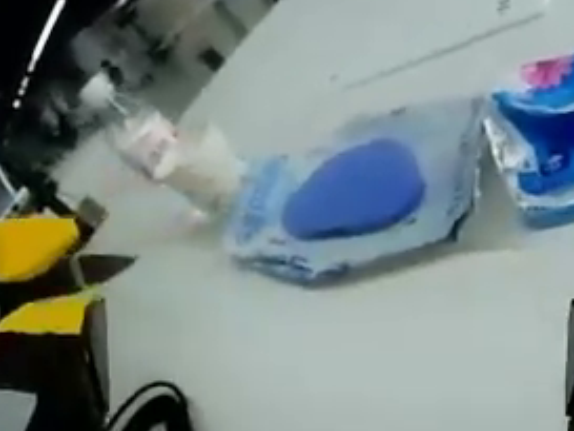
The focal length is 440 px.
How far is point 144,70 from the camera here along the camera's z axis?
5.103 meters

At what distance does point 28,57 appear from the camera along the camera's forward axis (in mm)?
4721

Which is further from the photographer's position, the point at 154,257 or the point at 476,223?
the point at 154,257

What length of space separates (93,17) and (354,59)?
5.361 m

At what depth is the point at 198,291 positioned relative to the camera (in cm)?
36.6

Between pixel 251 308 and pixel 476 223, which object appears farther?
pixel 251 308

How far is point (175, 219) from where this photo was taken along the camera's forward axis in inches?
20.33

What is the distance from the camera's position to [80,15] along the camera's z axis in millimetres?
4647

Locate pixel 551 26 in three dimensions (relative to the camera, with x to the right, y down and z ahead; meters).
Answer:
(0.184, -0.122, 0.248)

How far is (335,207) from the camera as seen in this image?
0.931 ft

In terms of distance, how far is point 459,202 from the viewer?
20.1 centimetres

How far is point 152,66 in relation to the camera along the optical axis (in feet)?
16.686

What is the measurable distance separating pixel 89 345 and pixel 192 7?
529.8 cm

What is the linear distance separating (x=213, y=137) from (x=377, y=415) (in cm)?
24.4

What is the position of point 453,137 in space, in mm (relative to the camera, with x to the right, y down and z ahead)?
(96, -43, 243)

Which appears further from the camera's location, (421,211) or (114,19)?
(114,19)
